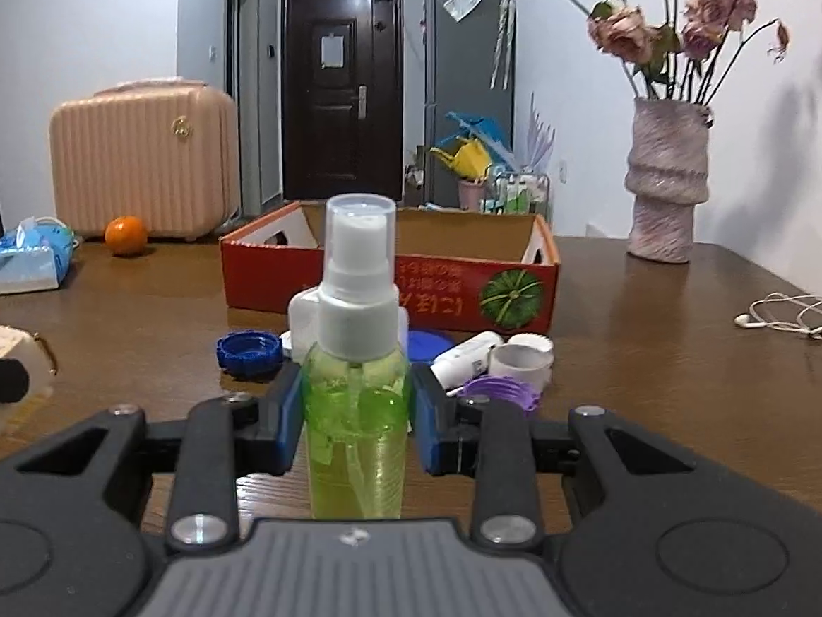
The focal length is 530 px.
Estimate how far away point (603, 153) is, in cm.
155.6
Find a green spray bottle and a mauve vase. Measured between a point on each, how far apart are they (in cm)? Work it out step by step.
Green spray bottle: pixel (356, 371), depth: about 12.7 cm
Mauve vase: pixel (666, 177), depth: about 65.9 cm
Difference in the image plane: about 46.5 cm
Depth difference = 65.9 - 12.7 = 53.2 cm
Straight-line distance = sqrt(difference in the image plane^2 + depth difference^2) = sqrt(46.5^2 + 53.2^2) = 70.7 cm
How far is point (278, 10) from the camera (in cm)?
472.8
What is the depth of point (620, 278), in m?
0.630
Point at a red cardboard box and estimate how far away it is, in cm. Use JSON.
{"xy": [467, 272], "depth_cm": 46.9}
